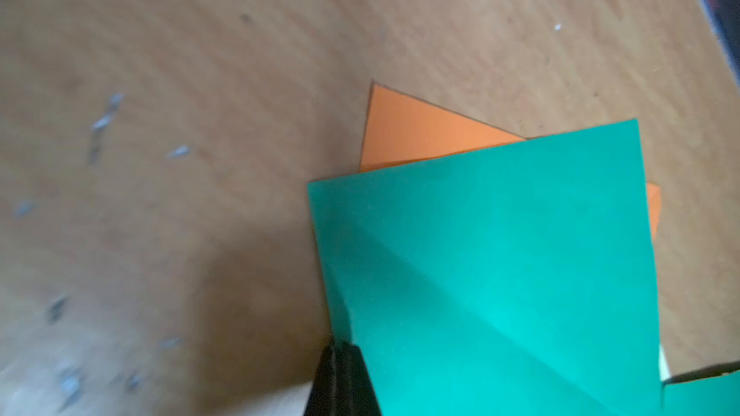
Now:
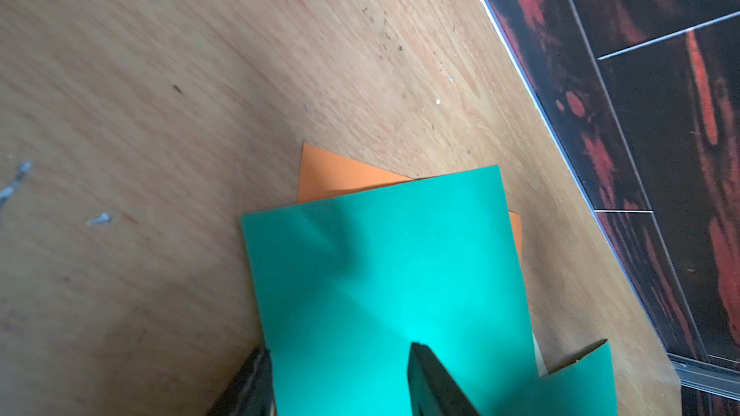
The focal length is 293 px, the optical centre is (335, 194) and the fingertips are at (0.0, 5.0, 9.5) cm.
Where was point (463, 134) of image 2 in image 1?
[591, 70]
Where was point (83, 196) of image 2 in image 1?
[164, 129]
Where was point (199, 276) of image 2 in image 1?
[268, 215]
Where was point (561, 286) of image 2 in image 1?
[716, 278]
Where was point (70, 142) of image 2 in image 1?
[152, 75]
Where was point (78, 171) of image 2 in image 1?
[159, 103]
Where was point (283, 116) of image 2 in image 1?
[357, 48]
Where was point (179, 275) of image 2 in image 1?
[248, 212]
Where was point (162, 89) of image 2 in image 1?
[232, 19]
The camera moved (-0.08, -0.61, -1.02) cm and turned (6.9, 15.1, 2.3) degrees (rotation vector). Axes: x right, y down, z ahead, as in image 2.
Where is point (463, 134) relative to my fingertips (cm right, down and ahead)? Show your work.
In image 1: (591, 70)
Lens distortion: small, but non-square pixels can throw off triangulation
Estimated depth ~ 19.3 cm
Right of the camera ~ 8.5 cm
Down from the camera ~ -3.7 cm
Offset = (right, down, depth) - fingertips = (8.5, -3.7, 19.3) - (0.0, 5.0, 9.5) = (8.5, -8.7, 9.8) cm
If I closed now, would that point be between the fingertips? no
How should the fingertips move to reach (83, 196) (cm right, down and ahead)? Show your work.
In image 1: (164, 129)
Lens distortion: small
Corrected for the turn = (164, 129) rotated by (-6.9, -15.1, -2.3) degrees = (41, 165)
Parallax in x = 41 - 83 = -42 px
Pixels from centre = 41 - 335 = -294 px
Depth = (focal length * move right - pixels from centre * move ahead) / parallax = (293 * (-0.08) - (-294) * (-1.02)) / (-42) = (-23.44 - 299.88) / (-42) = -323.32 / (-42) = 7.7 cm
Right of the camera = (x - centre x) * depth / focal length = (83 - 335) * 7.7 / 293 = -6.6 cm
Down from the camera = (y - centre y) * depth / focal length = (196 - 194) * 7.7 / 293 = 0.1 cm
Offset = (right, down, depth) - fingertips = (-6.6, 0.1, 7.7) - (0.0, 5.0, 9.5) = (-6.6, -4.9, -1.8) cm
If I closed now, would that point be between the fingertips? no
